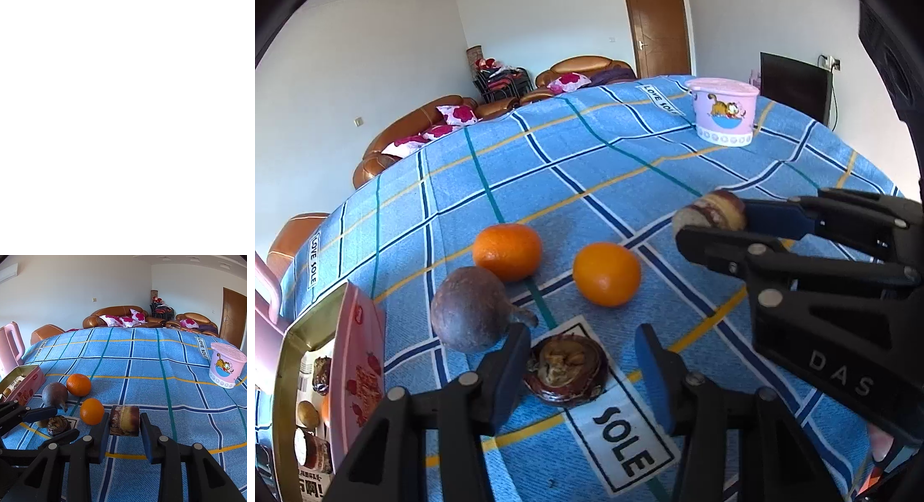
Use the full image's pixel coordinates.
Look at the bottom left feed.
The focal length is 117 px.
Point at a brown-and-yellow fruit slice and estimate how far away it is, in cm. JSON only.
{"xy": [124, 422], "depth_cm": 10.2}
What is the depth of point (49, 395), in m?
0.159
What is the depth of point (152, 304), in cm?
310.3
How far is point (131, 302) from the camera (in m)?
2.850
